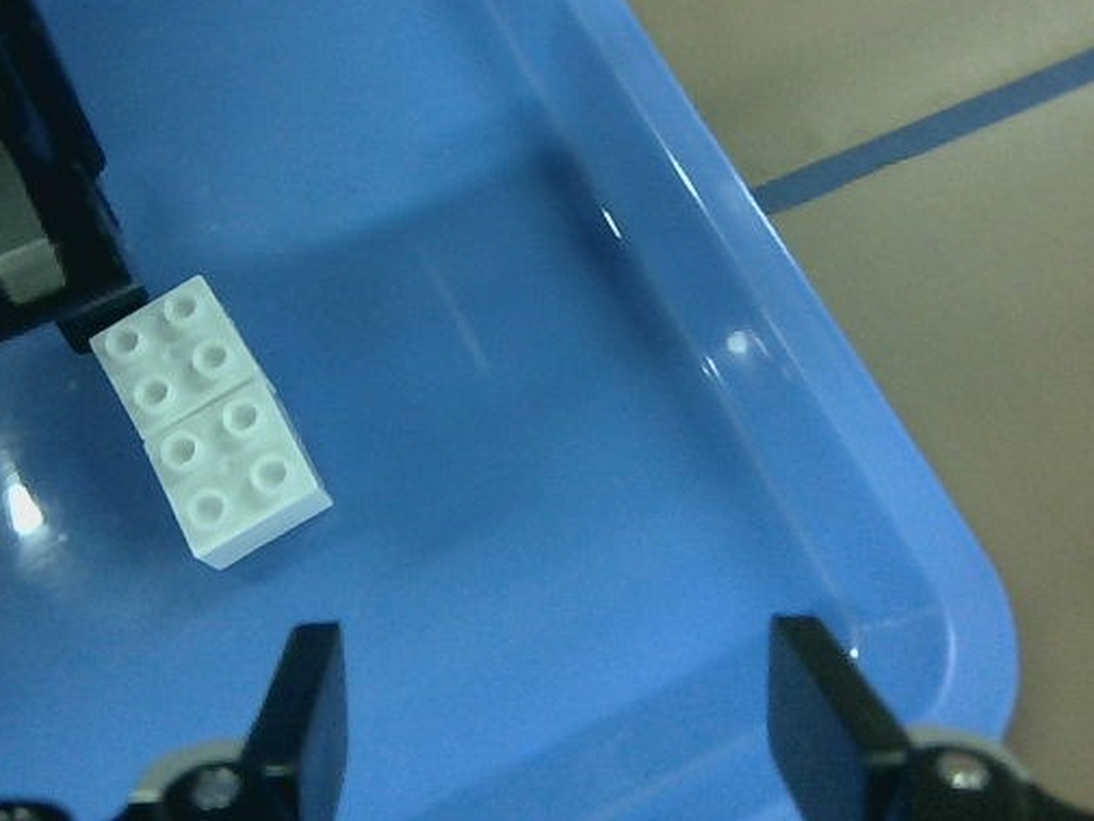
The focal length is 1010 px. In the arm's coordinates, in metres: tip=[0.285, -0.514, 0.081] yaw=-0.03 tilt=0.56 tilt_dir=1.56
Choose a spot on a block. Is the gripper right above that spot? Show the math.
Block: pixel (237, 475)
Spot straight below the gripper: (540, 710)
Gap right in the image ≈ -0.071 m
Gap up in the image ≈ 0.052 m
Image right, in the arm's axes = (cos(yaw), sin(yaw)) = (cos(-0.03), sin(-0.03)) = (1.000, -0.030)
Image up, in the arm's axes = (-sin(yaw), cos(yaw)) = (0.030, 1.000)
Move = gap right × image right + gap up × image up = -0.071 × (1.000, -0.030) + 0.052 × (0.030, 1.000) = (-0.069, 0.054) m
Target = tip + move = (0.285, -0.514) + (-0.069, 0.054) = (0.216, -0.460) m
Length of the move = √((-0.069)² + 0.054²) = 0.088 m
Lined up (within 0.02 m)? 0.088 ≥ 0.02, so no
